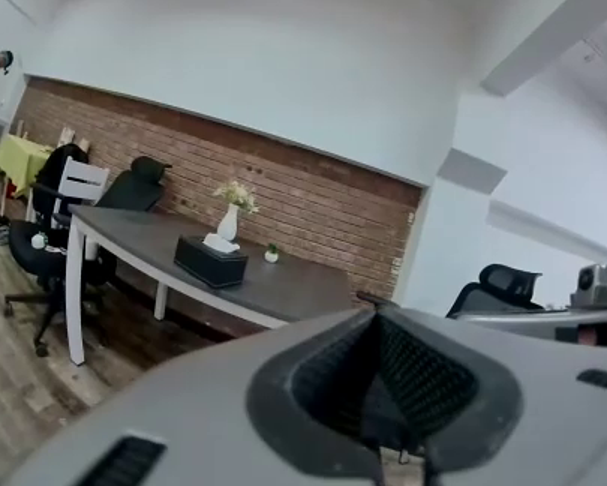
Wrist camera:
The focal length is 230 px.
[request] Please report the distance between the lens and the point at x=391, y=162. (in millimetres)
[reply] 1226 mm
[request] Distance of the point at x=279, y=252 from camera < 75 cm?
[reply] no
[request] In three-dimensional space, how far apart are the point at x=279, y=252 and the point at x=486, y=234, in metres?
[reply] 1.426 m
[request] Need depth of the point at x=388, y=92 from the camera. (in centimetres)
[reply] 117.7 cm
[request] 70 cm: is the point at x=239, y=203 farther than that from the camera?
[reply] yes
